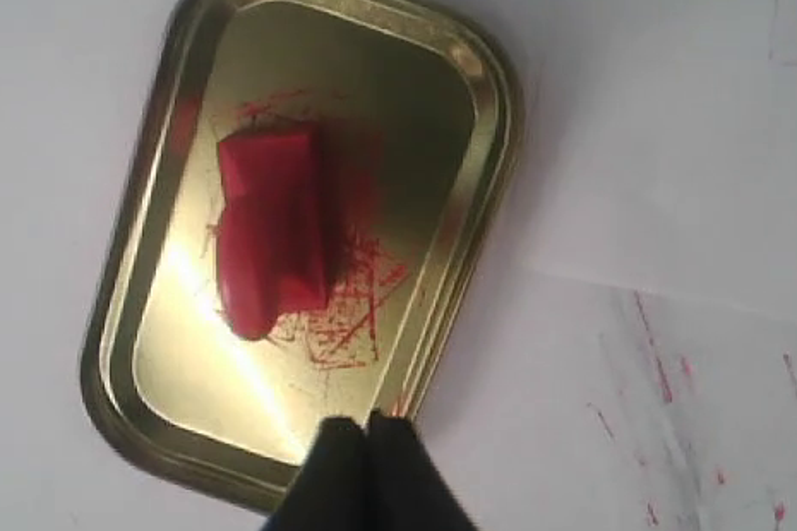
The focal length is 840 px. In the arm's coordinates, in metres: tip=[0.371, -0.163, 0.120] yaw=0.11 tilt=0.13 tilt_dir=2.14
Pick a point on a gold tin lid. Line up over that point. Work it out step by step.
Gold tin lid: at (278, 36)
Where the gripper would land: (383, 290)
Error right in the image ≈ -0.026 m
Error up in the image ≈ 0.062 m
Image right, in the arm's axes = (cos(yaw), sin(yaw)) = (cos(0.11), sin(0.11)) = (0.994, 0.110)
Image up, in the arm's axes = (-sin(yaw), cos(yaw)) = (-0.110, 0.994)
Move = error right × image right + error up × image up = -0.026 × (0.994, 0.110) + 0.062 × (-0.110, 0.994) = (-0.033, 0.059) m
New position = tip + move = (0.371, -0.163) + (-0.033, 0.059) = (0.338, -0.104) m
Length of the move = √((-0.033)² + 0.059²) = 0.068 m
Lined up before the move (within 0.02 m)? 0.068 ≥ 0.02, so no
